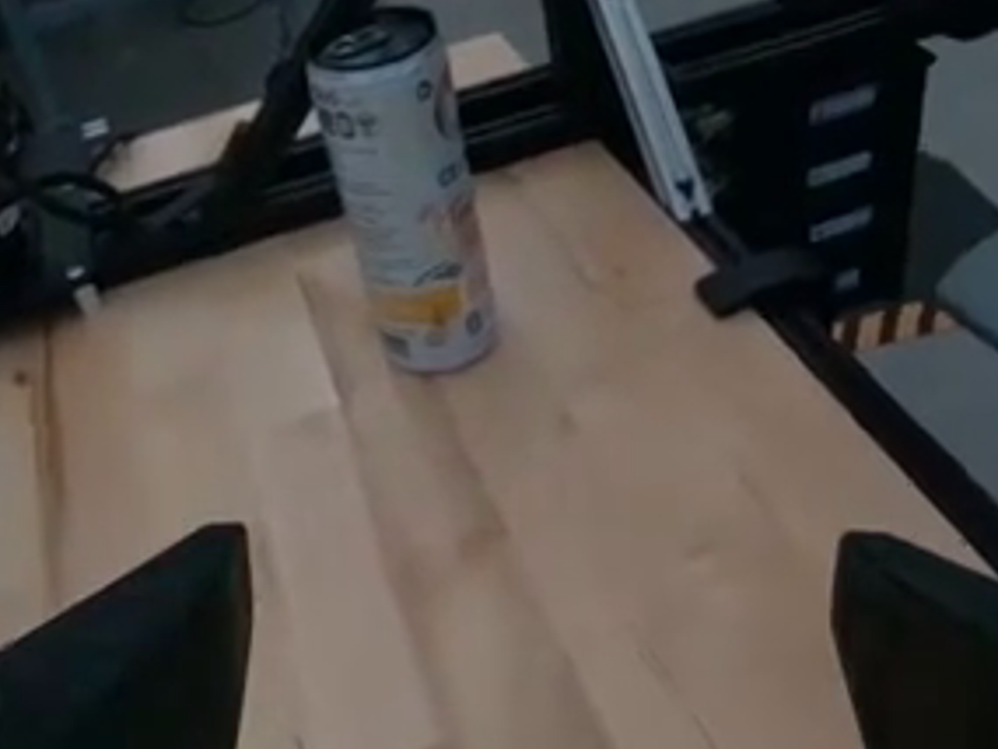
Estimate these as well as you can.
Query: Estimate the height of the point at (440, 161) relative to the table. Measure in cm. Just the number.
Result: 11.0
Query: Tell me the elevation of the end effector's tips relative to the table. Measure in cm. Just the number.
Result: 24.8
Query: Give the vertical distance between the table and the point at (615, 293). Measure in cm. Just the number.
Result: 0.0
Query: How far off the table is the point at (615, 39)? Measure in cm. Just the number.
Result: 7.4
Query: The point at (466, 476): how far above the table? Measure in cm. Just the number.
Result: 0.0
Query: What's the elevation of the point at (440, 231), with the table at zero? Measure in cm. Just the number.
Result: 8.0
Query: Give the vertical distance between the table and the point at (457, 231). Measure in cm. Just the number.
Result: 7.6
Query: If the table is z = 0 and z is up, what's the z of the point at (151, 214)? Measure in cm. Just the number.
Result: 1.9
